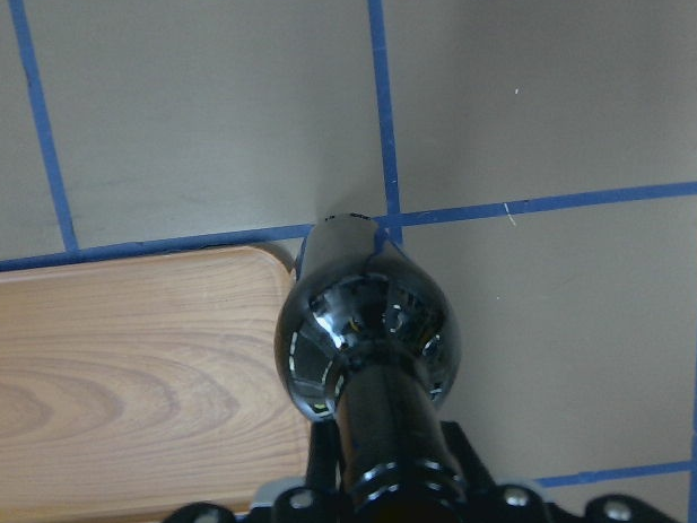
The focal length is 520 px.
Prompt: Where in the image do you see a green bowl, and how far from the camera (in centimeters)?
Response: This photo doesn't show any green bowl.

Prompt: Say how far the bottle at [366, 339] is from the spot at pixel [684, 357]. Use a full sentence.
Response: Between the bottle at [366, 339] and the spot at pixel [684, 357], the distance is 36.8 centimetres.

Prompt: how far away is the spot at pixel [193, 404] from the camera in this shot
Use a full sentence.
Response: The depth of the spot at pixel [193, 404] is 41.9 centimetres.

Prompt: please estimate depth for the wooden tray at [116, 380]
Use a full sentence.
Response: The camera is separated from the wooden tray at [116, 380] by 41.3 centimetres.

